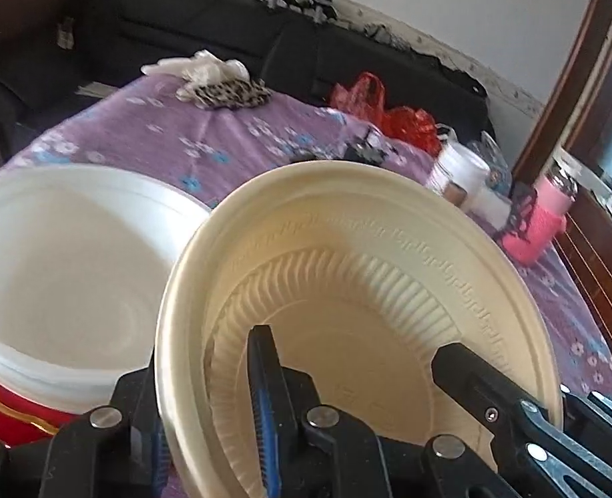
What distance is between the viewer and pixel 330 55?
4.820 feet

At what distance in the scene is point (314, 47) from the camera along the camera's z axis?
145.4 cm

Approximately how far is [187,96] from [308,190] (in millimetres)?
538

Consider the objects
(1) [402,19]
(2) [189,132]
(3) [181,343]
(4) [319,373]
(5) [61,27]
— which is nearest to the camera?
(3) [181,343]

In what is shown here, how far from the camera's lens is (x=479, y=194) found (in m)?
0.77

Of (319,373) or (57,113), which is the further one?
(57,113)

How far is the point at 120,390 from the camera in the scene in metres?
0.08

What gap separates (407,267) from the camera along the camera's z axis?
0.17 m

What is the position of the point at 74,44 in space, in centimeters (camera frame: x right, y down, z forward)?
(-88.2, -81.9, 128.6)

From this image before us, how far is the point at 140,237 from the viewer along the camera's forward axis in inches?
8.70

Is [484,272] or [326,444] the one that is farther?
[484,272]

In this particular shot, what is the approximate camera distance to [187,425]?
0.252 ft

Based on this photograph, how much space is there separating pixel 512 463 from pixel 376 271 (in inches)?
3.82

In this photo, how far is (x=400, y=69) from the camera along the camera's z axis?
4.989 feet

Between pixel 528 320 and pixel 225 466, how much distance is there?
130 mm

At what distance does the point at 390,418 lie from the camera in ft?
0.51

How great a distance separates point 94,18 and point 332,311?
168.2 cm

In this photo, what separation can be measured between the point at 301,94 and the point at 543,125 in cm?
113.5

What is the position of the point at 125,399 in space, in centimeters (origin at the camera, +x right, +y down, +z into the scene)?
(-3.9, 3.4, 8.1)

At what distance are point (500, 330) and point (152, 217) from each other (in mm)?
192

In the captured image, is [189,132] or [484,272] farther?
[189,132]

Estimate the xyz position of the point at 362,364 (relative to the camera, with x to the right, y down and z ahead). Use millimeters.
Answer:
(24, 46, 160)

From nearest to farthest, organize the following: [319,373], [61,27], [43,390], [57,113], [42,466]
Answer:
[42,466], [43,390], [319,373], [57,113], [61,27]
